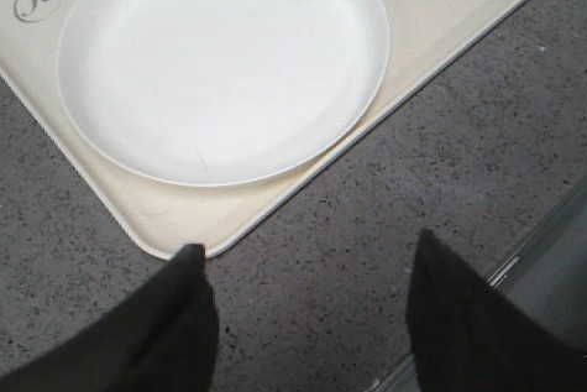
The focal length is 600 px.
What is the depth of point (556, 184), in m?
0.309
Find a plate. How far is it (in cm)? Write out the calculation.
Position in the image: (224, 51)
Edge pixels: (58, 62), (388, 44)
Size in the image = sqrt((388 - 58)^2 + (62 - 44)^2) = 330 px
Real size ≈ 18.3 cm
Distance = focal length * real size / size in the image = 600 * 18.3 / 330 = 33.3 cm
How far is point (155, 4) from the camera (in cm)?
37.2
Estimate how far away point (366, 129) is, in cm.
32.2
